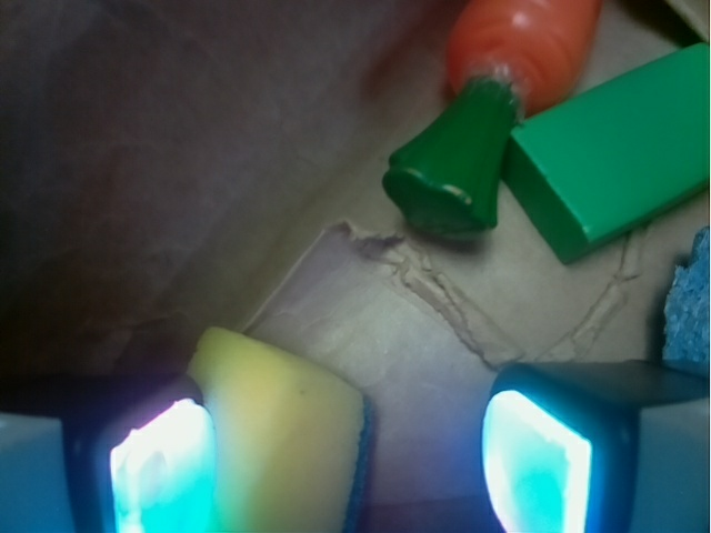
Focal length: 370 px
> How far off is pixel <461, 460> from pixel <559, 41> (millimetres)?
Roughly 85 mm.
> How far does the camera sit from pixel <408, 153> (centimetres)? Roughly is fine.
Roughly 7 cm.
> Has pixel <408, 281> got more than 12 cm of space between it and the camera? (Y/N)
N.
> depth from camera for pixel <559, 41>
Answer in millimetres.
Roughly 68 mm.
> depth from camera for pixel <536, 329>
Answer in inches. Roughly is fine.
Roughly 3 in.
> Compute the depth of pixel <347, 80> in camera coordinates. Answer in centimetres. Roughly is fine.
Roughly 9 cm.
